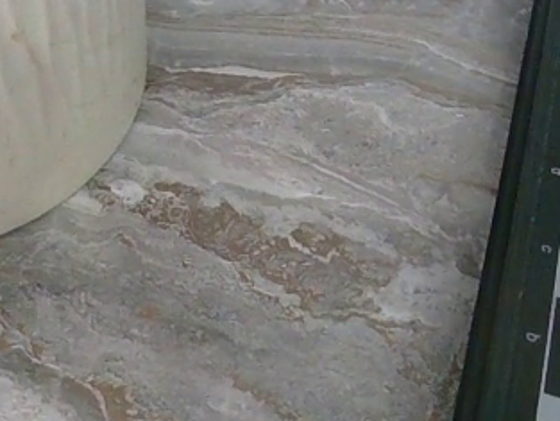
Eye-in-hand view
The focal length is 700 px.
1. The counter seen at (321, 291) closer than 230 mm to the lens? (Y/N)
N
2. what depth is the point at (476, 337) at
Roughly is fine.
The camera's distance to the point at (476, 337) comes out to 288 mm.
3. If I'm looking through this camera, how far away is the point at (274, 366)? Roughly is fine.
The distance between the lens and the point at (274, 366) is 285 mm.
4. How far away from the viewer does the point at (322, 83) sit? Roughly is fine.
The point at (322, 83) is at a depth of 375 mm.
